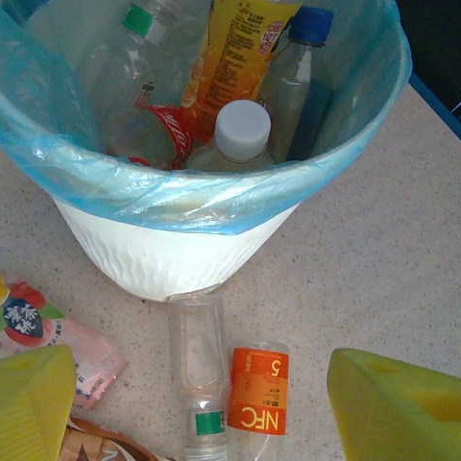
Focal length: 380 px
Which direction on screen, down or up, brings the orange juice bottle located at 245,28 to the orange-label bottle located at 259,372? down
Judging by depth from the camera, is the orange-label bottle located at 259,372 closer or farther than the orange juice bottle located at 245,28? farther
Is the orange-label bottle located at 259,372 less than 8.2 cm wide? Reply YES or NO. YES
